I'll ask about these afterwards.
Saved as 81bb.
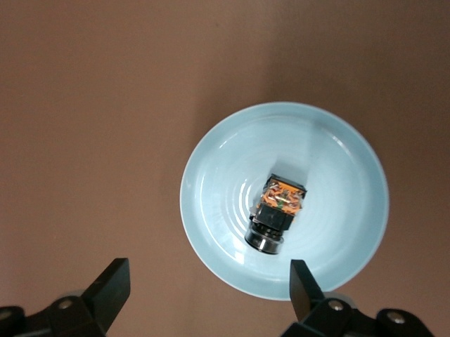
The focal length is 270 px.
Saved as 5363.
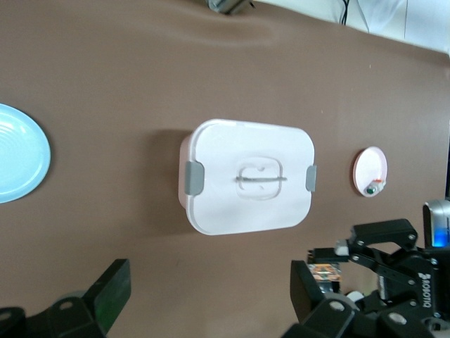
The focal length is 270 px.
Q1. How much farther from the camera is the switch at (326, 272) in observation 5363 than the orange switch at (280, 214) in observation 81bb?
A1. 6.5 cm

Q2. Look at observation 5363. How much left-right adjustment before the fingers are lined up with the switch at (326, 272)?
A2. 12.0 cm to the right

